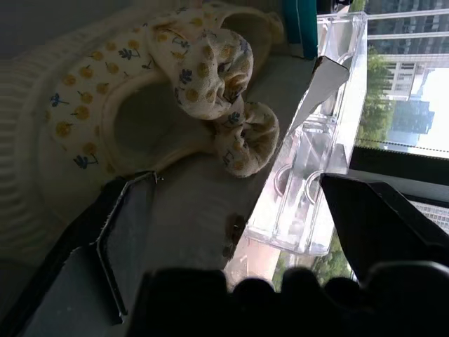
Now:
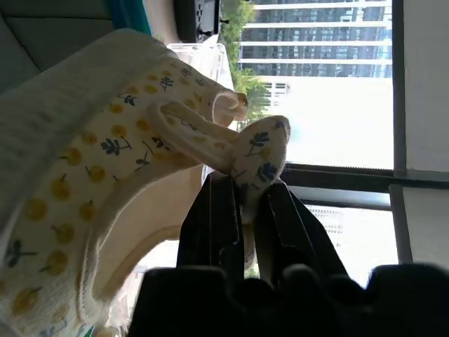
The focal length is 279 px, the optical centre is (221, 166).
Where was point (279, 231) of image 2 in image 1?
on the gripper
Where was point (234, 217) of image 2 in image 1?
on the gripper
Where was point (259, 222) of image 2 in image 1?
on the gripper
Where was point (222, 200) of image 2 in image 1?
on the gripper
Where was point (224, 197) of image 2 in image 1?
on the gripper
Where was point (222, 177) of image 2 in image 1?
on the gripper
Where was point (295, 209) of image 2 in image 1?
on the gripper
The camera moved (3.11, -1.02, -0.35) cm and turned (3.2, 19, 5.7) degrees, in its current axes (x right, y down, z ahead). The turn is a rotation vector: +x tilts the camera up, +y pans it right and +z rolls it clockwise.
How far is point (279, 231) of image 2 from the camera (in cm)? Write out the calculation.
Same point in image 1: it moves with the camera, so can't triangulate
Depth: about 6.8 cm
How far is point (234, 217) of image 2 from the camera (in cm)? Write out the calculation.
Same point in image 1: it moves with the camera, so can't triangulate
Depth: about 7.0 cm
